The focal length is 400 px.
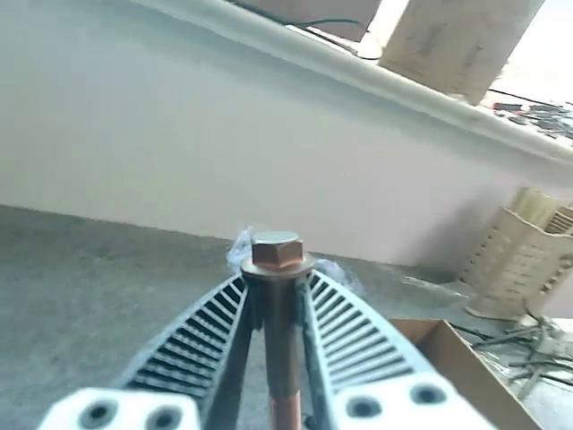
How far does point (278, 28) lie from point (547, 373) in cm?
56.7

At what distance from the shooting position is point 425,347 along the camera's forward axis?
1.516 feet

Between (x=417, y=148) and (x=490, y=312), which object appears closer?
(x=417, y=148)

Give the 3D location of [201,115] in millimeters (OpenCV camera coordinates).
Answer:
(-96, -114, 460)

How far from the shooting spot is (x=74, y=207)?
1.532ft

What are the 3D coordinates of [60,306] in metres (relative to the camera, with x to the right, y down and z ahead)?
(-0.199, 0.081, 0.357)

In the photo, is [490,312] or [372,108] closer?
[372,108]

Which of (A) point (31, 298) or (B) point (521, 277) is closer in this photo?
(A) point (31, 298)

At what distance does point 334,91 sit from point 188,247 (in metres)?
0.27

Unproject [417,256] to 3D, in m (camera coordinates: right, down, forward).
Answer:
(0.218, 0.069, 0.670)

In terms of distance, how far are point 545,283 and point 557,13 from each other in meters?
0.68

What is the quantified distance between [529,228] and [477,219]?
111 mm

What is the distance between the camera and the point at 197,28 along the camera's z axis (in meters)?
0.41

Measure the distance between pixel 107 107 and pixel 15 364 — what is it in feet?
0.85

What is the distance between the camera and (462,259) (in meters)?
0.71

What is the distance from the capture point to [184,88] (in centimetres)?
44.1

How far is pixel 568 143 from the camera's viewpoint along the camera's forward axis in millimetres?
678

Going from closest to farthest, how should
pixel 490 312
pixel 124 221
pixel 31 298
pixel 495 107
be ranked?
pixel 31 298
pixel 124 221
pixel 490 312
pixel 495 107

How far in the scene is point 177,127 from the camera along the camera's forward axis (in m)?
0.46

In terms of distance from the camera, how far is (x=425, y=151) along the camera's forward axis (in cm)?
57.3

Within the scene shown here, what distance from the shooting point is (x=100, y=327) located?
353 millimetres

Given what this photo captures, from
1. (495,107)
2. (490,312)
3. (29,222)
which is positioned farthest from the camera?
(495,107)

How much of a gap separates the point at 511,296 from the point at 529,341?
67 millimetres
